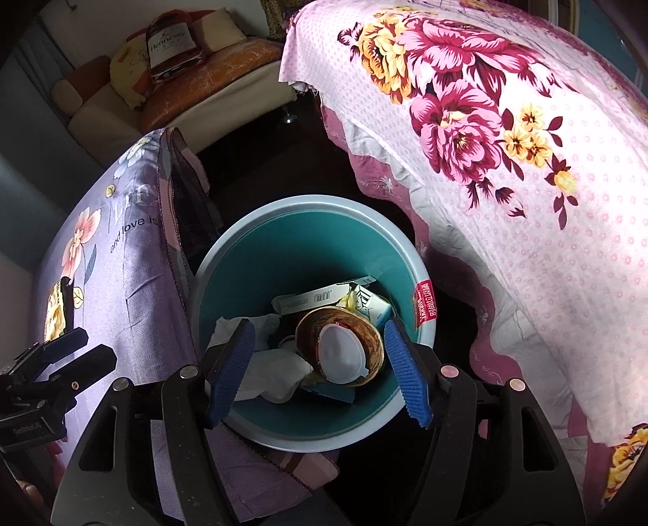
**Distance from camera to the teal bin at (283, 438): does it exceed 8.9cm? Write 1 for yes and 0 for no.**
1

**Distance from camera to point (471, 299): does it exceed 20cm? Write 1 for yes and 0 for no.**
1

**Distance from camera to point (365, 374): does it exceed 10cm? Write 1 for yes and 0 for no.**
1

**Distance from camera to point (305, 410): does it exceed 18cm? Write 1 for yes and 0 for no.**
1

**Distance from camera to point (148, 130): does it exceed 54cm? Write 1 for yes and 0 for no.**
1

**Distance from camera to point (259, 233): does it exceed 10cm? Write 1 for yes and 0 for no.**
1

**Tell me how far it is between point (259, 233) and the teal bin at (283, 438). Give it in centimetres. Just the number.**
20.6

